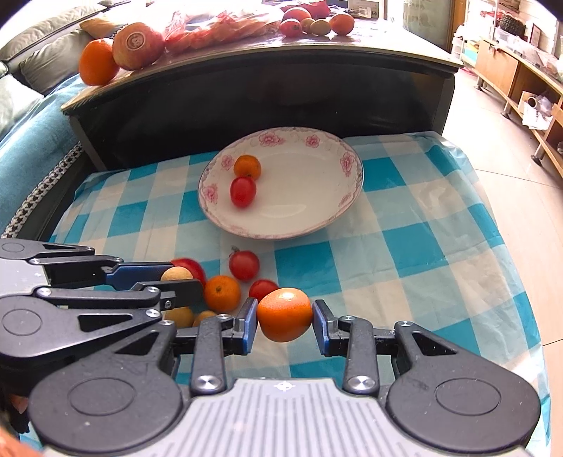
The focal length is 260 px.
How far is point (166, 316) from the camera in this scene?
0.673 feet

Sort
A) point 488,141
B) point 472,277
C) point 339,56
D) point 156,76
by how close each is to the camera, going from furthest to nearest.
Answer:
point 488,141 > point 156,76 > point 339,56 > point 472,277

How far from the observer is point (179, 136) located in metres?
0.343

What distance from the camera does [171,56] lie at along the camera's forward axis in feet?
0.929

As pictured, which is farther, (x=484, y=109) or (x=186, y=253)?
(x=484, y=109)

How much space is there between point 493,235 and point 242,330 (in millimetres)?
264

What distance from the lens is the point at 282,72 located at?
0.268 m

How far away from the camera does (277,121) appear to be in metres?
0.326

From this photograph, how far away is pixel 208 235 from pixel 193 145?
0.166 metres

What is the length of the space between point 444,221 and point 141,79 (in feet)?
1.367

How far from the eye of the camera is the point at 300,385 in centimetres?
5.7

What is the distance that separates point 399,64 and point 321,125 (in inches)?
5.46

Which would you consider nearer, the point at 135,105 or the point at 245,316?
the point at 245,316

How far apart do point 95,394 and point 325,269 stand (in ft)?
0.694

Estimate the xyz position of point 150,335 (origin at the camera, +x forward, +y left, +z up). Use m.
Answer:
(0.078, 0.046, -0.031)

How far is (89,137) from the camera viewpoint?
36.3 centimetres

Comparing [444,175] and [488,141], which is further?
[488,141]

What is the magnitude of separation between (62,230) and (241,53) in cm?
39.4

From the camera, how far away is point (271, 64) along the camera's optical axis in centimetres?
26.0

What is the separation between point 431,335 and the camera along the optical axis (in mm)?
76

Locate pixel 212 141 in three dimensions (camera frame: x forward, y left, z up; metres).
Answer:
(0.350, 0.104, 0.149)

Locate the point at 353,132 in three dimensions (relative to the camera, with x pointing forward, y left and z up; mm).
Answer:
(336, -98, 158)

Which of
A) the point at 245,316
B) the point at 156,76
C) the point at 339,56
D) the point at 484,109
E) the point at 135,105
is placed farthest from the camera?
the point at 484,109
